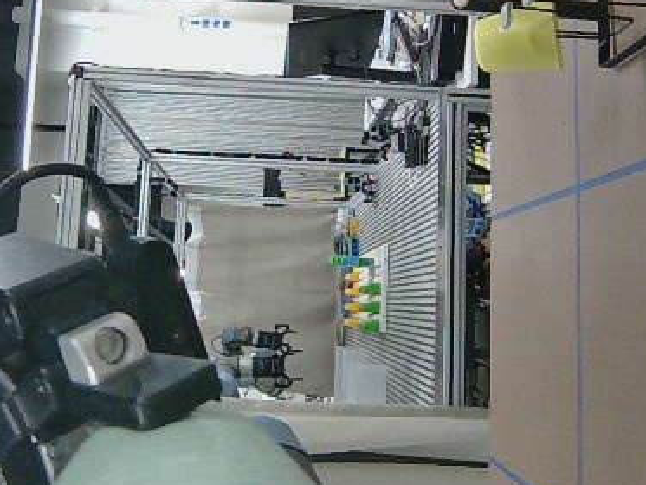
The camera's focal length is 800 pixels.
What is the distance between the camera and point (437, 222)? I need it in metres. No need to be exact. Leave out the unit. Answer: 2.06
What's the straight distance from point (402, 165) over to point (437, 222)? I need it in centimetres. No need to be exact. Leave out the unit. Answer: 57
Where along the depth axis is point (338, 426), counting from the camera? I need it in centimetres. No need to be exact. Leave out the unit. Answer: 191
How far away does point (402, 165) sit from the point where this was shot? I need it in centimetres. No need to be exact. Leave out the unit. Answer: 259
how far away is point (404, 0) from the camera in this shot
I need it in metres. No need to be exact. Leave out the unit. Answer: 1.40
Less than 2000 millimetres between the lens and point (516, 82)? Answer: Yes
